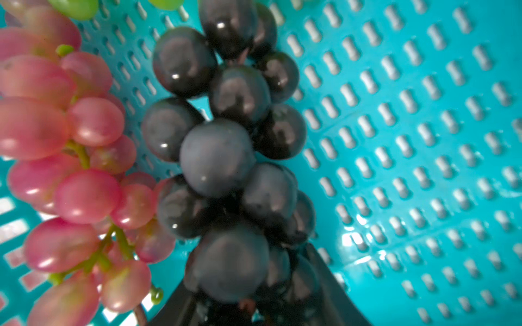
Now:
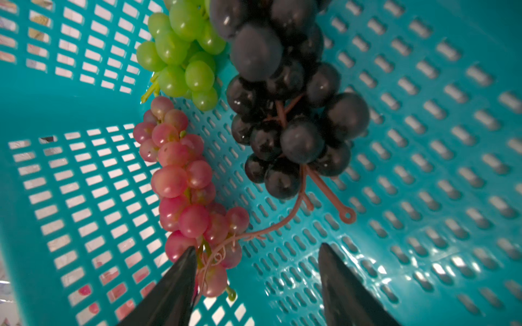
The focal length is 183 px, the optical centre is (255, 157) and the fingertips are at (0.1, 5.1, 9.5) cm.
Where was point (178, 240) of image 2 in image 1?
[56, 233]
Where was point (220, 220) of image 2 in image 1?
[145, 195]
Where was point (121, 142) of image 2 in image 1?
out of view
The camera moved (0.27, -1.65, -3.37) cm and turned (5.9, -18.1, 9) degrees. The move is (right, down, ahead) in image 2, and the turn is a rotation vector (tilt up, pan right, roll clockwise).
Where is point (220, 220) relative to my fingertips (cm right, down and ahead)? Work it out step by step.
Match in image 1: (145, 195)
Lens distortion: small, but non-square pixels can throw off triangulation
Estimated depth ~ 12.5 cm
Right of the camera ~ -2.4 cm
Down from the camera ~ 4.0 cm
From the fingertips = (right, down, depth) - fingertips = (-2.4, 4.0, 12.5) - (0.1, 5.1, 9.5) = (-2.5, -1.1, 3.0) cm
Would the fingertips close on that exact spot? no
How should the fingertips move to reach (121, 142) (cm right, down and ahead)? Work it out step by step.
Match in image 1: out of view, so can't triangulate
Estimated depth ~ 16.9 cm
Right of the camera ~ -12.4 cm
Down from the camera ~ -1.2 cm
From the fingertips = (right, down, depth) - fingertips = (-12.4, -1.2, 16.9) - (0.1, 5.1, 9.5) = (-12.5, -6.3, 7.4) cm
Would the fingertips close on that exact spot? no
